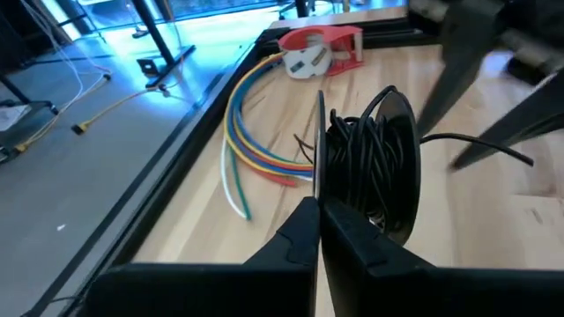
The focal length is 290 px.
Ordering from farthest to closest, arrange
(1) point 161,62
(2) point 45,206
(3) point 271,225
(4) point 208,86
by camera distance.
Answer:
(1) point 161,62
(4) point 208,86
(2) point 45,206
(3) point 271,225

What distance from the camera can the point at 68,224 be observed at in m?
1.545

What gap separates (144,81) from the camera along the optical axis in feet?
8.714

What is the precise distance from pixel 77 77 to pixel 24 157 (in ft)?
4.336

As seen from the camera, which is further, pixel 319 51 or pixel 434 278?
pixel 319 51

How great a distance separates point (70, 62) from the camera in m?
3.484

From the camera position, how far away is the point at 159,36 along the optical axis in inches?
101.44

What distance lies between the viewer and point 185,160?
385mm

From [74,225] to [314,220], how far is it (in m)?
1.887

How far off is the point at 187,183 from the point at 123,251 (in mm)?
107

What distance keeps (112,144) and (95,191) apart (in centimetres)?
44.8

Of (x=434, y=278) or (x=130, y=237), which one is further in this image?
(x=130, y=237)

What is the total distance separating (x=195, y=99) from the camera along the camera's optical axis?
7.297 ft

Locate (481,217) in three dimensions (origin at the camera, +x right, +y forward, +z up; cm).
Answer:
(17.6, 25.2, -5.1)

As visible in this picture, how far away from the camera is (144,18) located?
242.4cm

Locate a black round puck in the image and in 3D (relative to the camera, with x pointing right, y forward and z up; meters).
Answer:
[370,167], at (0.033, 0.109, -0.003)

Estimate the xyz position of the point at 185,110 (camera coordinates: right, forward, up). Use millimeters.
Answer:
(-743, 2134, 381)

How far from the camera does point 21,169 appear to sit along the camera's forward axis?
2.056 metres
